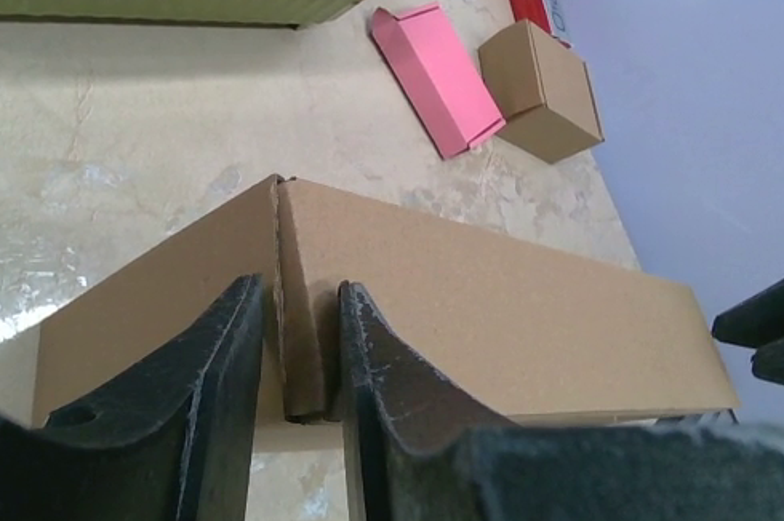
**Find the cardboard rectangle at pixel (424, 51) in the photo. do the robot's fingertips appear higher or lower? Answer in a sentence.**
In the photo, the robot's fingertips appear lower than the cardboard rectangle at pixel (424, 51).

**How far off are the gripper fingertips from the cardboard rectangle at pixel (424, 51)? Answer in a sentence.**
From the end effector fingertips to the cardboard rectangle at pixel (424, 51) it is 0.41 metres.

